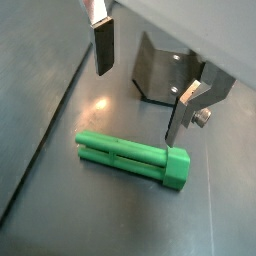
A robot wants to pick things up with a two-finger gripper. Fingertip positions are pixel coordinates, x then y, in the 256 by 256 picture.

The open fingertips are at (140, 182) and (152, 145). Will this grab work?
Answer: Yes

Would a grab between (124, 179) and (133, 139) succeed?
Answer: Yes

